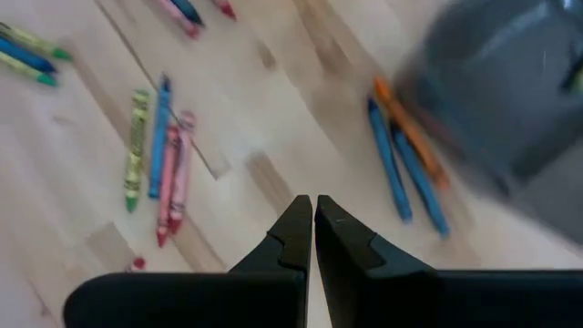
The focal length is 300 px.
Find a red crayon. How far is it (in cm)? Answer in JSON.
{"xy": [187, 117], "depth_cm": 21.8}
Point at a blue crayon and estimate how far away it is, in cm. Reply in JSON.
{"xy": [165, 92], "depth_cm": 21.8}
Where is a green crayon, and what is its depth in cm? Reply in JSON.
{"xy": [140, 99], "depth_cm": 21.9}
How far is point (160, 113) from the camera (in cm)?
21.8
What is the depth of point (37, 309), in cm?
23.8
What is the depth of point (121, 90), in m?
0.224
